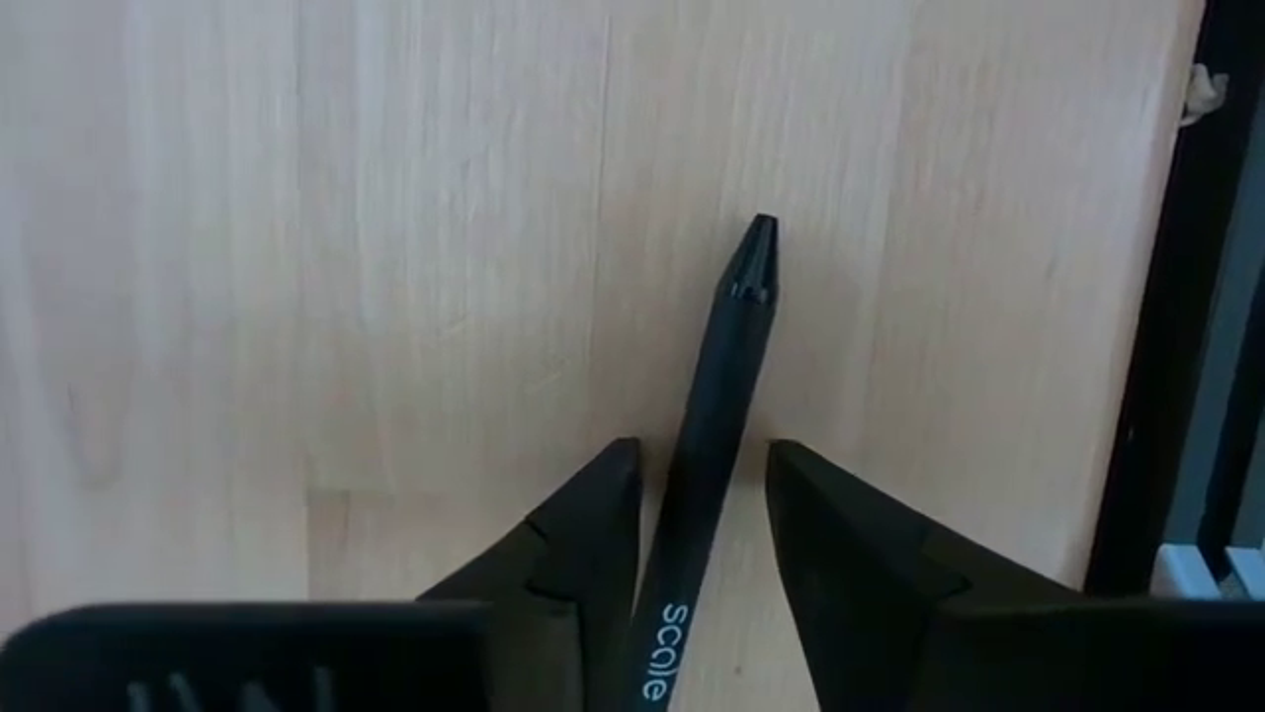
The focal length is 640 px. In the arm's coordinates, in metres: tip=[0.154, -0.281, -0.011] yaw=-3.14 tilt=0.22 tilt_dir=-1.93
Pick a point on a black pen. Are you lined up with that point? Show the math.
Black pen: pixel (716, 396)
Going straight down, the gripper lands at: (697, 473)
Error right in the picture ≈ 0.001 m
Error up in the picture ≈ 0.015 m
Picture right, in the arm's axes = (cos(yaw), sin(yaw)) = (cos(-3.14), sin(-3.14)) = (-1.000, -0.002)
Picture up, in the arm's axes = (-sin(yaw), cos(yaw)) = (0.002, -1.000)
Move = error right × picture right + error up × picture up = 0.001 × (-1.000, -0.002) + 0.015 × (0.002, -1.000) = (-0.001, -0.015) m
New position = tip + move = (0.154, -0.281) + (-0.001, -0.015) = (0.153, -0.296) m
Length of the move = √((-0.001)² + (-0.015)²) = 0.015 m
Lined up (within 0.02 m)? 0.015 < 0.02, so yes
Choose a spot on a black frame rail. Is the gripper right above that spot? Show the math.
Black frame rail: pixel (1169, 297)
Going straight down, the gripper lands at: (697, 473)
Error right in the picture ≈ 0.077 m
Error up in the picture ≈ 0.030 m
Picture right, in the arm's axes = (cos(yaw), sin(yaw)) = (cos(-3.14), sin(-3.14)) = (-1.000, -0.002)
Picture up, in the arm's axes = (-sin(yaw), cos(yaw)) = (0.002, -1.000)
Move = error right × picture right + error up × picture up = 0.077 × (-1.000, -0.002) + 0.030 × (0.002, -1.000) = (-0.077, -0.030) m
New position = tip + move = (0.154, -0.281) + (-0.077, -0.030) = (0.077, -0.311) m
Length of the move = √((-0.077)² + (-0.030)²) = 0.083 m
Lined up (within 0.02 m)? 0.083 ≥ 0.02, so no
